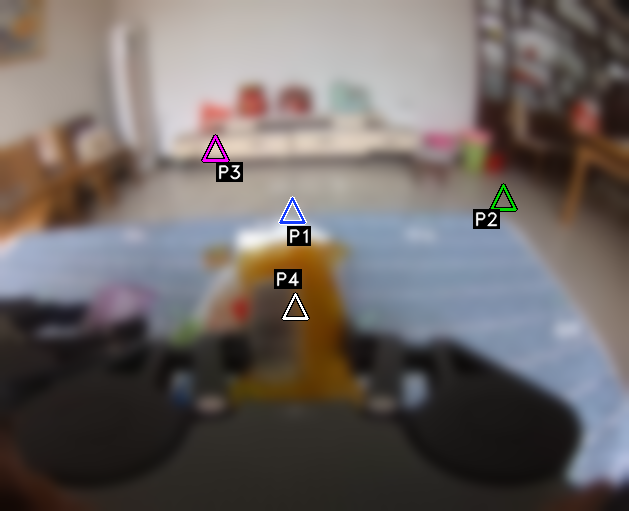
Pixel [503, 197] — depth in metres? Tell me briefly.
1.78 meters or so.
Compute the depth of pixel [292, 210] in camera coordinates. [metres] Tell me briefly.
Estimated at 1.72 meters.
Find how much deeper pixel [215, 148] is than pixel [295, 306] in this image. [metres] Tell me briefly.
Looks like 2.27 meters.
